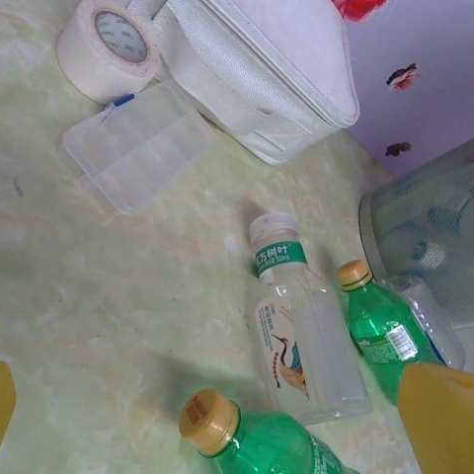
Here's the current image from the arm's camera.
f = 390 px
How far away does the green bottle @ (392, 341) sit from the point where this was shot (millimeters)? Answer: 360 mm
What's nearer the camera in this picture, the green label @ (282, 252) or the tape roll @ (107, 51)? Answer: the tape roll
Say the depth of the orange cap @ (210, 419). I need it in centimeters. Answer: 20.0 cm
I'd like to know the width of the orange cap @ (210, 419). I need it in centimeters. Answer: 2.9 cm
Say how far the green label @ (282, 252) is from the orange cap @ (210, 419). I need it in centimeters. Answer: 14.8 cm
